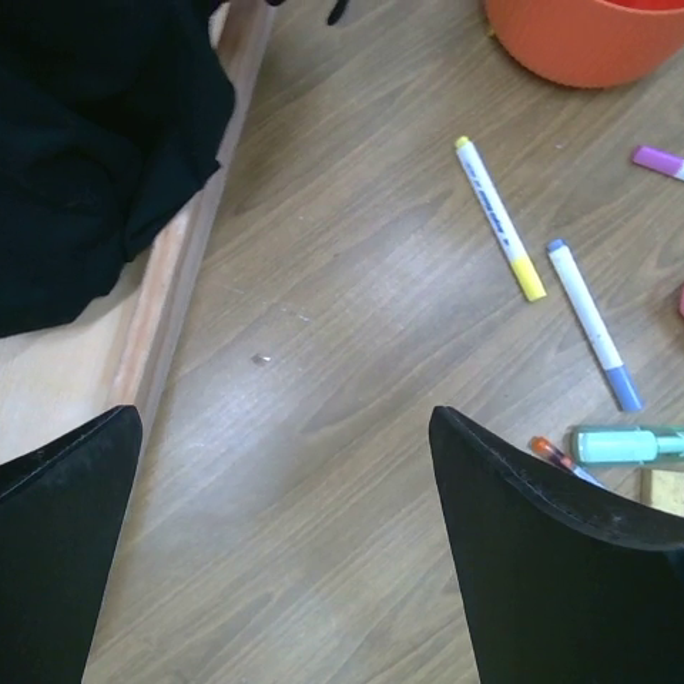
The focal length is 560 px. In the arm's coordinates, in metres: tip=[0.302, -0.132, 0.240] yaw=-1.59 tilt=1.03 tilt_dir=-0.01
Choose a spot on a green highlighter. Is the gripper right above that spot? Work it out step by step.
Green highlighter: at (599, 445)
Going straight down, the gripper lands at: (306, 430)
Offset right in the picture ≈ 0.186 m
Offset up in the picture ≈ -0.010 m
Picture right, in the arm's axes = (cos(yaw), sin(yaw)) = (cos(-1.59), sin(-1.59)) = (-0.019, -1.000)
Picture up, in the arm's axes = (-sin(yaw), cos(yaw)) = (1.000, -0.019)
Move = offset right × picture right + offset up × picture up = 0.186 × (-0.019, -1.000) + (-0.010) × (1.000, -0.019) = (-0.014, -0.186) m
New position = tip + move = (0.302, -0.132) + (-0.014, -0.186) = (0.288, -0.318) m
Length of the move = √((-0.014)² + (-0.186)²) = 0.187 m
Lined up (within 0.02 m)? 0.187 ≥ 0.02, so no
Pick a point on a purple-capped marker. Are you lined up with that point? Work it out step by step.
Purple-capped marker: at (650, 157)
Going straight down, the gripper lands at: (306, 430)
Offset right in the picture ≈ 0.238 m
Offset up in the picture ≈ 0.183 m
Picture right, in the arm's axes = (cos(yaw), sin(yaw)) = (cos(-1.59), sin(-1.59)) = (-0.019, -1.000)
Picture up, in the arm's axes = (-sin(yaw), cos(yaw)) = (1.000, -0.019)
Move = offset right × picture right + offset up × picture up = 0.238 × (-0.019, -1.000) + 0.183 × (1.000, -0.019) = (0.178, -0.241) m
New position = tip + move = (0.302, -0.132) + (0.178, -0.241) = (0.480, -0.373) m
Length of the move = √(0.178² + (-0.241)²) = 0.300 m
Lined up (within 0.02 m)? 0.300 ≥ 0.02, so no
